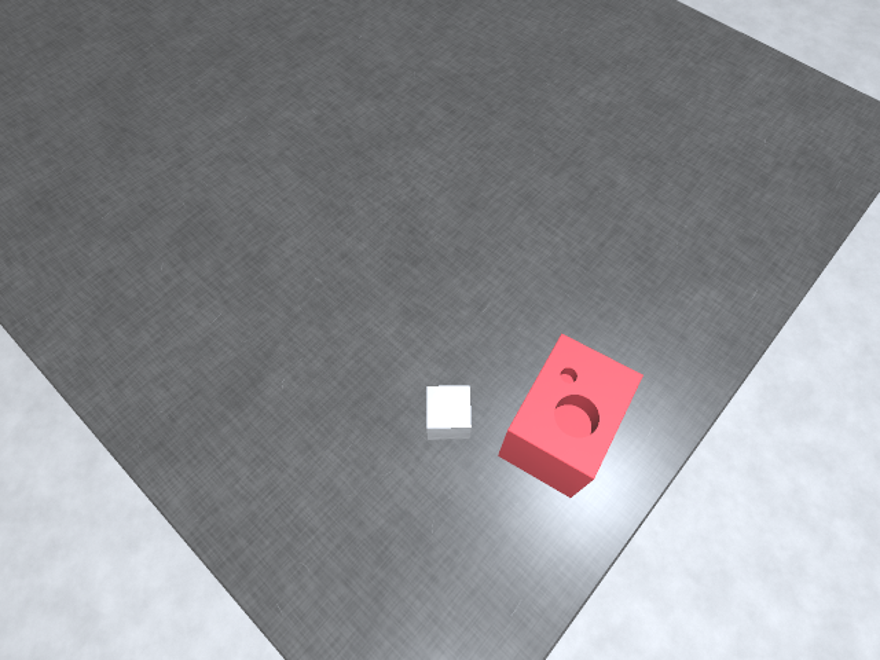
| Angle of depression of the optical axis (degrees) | 64 |
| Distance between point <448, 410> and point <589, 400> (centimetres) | 11 |
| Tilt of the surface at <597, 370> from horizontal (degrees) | 0 |
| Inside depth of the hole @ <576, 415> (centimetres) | 2 |
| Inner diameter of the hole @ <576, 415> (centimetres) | 3 |
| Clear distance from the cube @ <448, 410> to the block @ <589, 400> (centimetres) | 3 |
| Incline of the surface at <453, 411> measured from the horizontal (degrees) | 0 |
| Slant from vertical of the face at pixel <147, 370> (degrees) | 90 |
